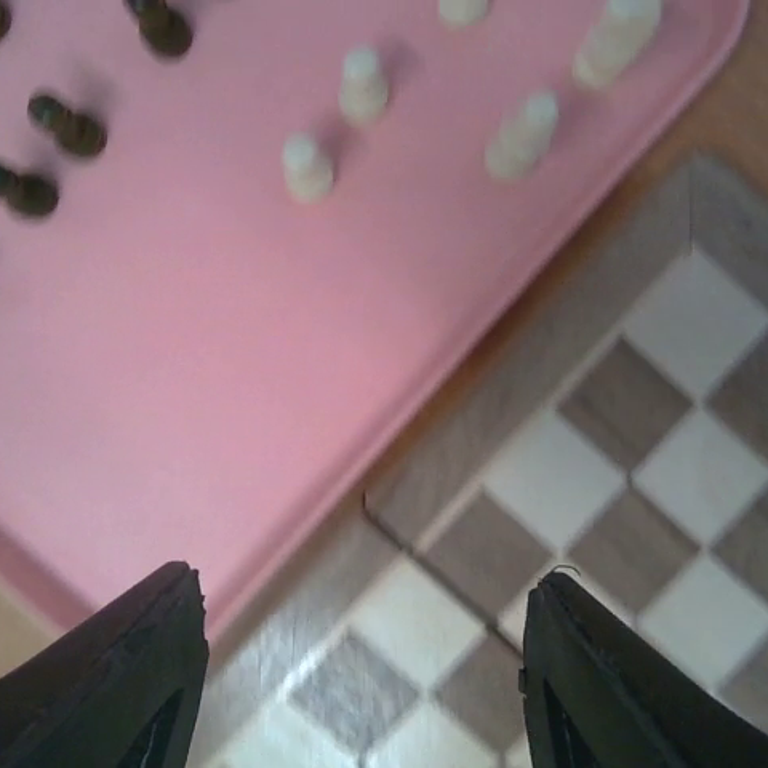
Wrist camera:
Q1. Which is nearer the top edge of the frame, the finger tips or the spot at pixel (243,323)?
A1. The spot at pixel (243,323).

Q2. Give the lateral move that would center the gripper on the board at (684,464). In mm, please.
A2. 91mm right.

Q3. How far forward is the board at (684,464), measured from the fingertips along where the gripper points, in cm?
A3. About 8.5cm.

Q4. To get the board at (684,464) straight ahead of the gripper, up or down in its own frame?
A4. Down.

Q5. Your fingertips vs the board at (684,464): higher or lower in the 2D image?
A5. Lower.

